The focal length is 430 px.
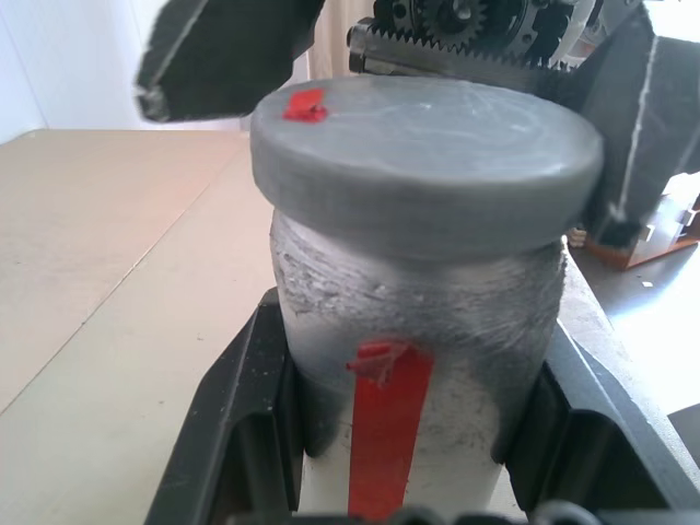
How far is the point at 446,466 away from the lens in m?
0.067

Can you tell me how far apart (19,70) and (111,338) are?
693 mm

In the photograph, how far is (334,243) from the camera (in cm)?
5.4

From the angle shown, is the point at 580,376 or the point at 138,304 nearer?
the point at 580,376

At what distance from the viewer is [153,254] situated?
397mm

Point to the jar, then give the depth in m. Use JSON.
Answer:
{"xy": [421, 329], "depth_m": 0.055}

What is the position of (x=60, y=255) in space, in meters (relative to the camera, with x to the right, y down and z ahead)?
(-0.272, -0.008, 0.398)

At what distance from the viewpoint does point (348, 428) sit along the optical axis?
0.064 metres

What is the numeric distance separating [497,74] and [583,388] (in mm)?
70

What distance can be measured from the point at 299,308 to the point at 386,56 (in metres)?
0.068

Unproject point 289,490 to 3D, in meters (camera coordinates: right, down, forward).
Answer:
(-0.010, 0.036, 0.067)

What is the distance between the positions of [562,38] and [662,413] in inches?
9.03

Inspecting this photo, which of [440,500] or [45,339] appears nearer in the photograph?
[440,500]

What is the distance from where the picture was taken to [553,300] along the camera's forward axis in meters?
0.060

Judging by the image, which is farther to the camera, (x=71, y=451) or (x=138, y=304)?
(x=138, y=304)

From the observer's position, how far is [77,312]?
329 millimetres

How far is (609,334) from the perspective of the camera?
0.958 ft

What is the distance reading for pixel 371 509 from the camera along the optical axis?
0.072 m
